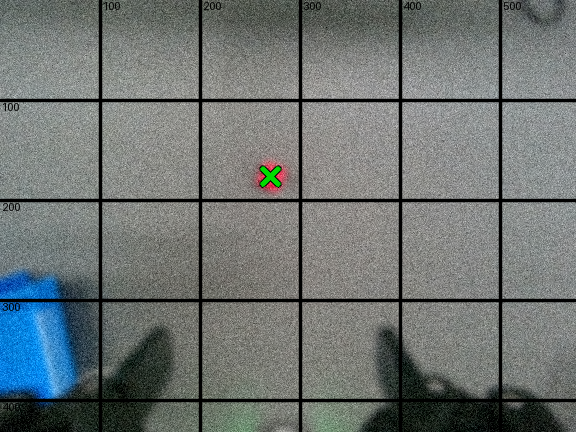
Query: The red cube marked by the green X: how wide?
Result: 41 mm
